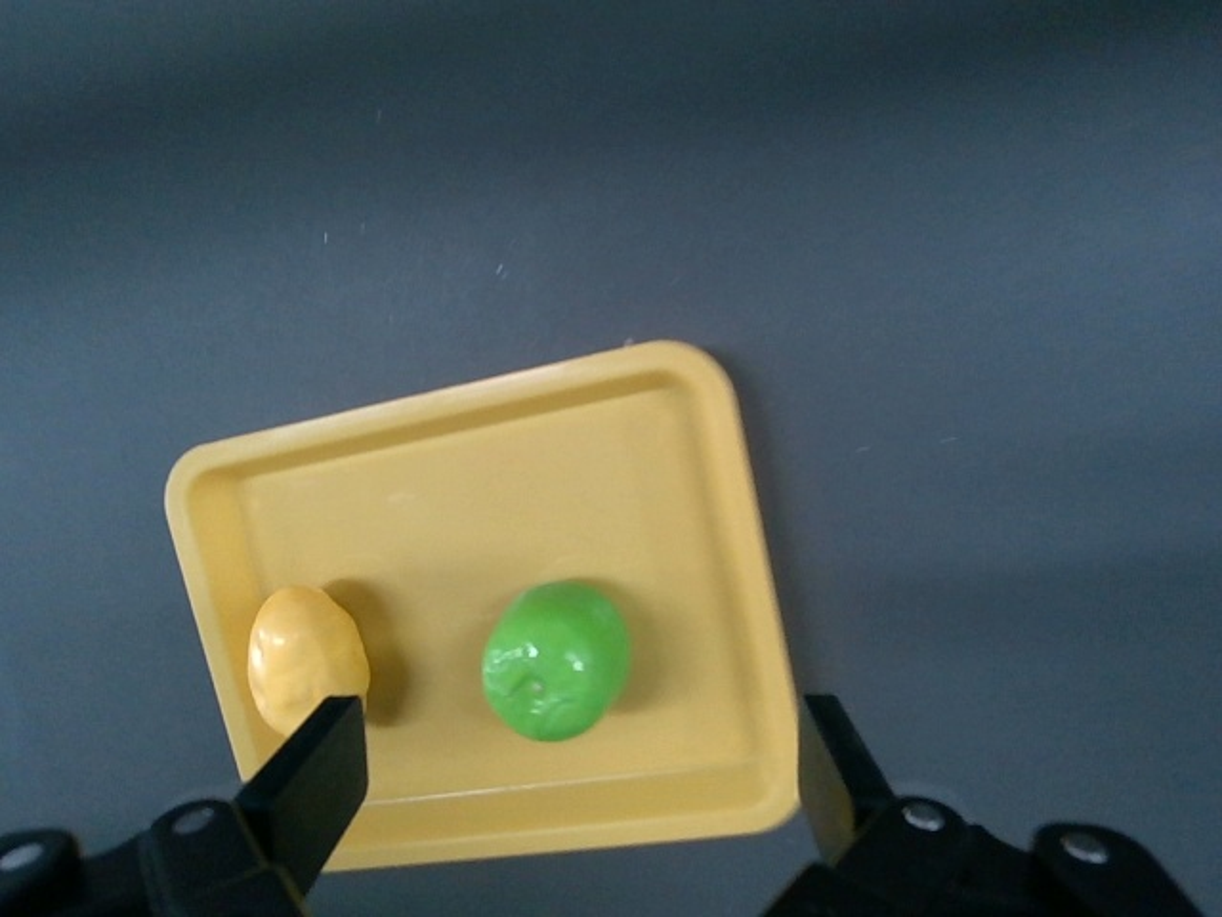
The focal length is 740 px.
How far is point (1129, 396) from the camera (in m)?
0.356
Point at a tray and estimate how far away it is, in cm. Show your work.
Location: (478, 497)
Opposite edges: (436, 393), (542, 852)
Span in the image = √((542 - 436)² + (852 - 393)²) = 471 px
True span ≈ 26.3 cm
Distance from the camera = focal length × true span / span in the image = 740 × 26.3 / 471 = 41.3 cm
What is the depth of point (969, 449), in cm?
37.2
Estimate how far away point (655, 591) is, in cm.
40.6
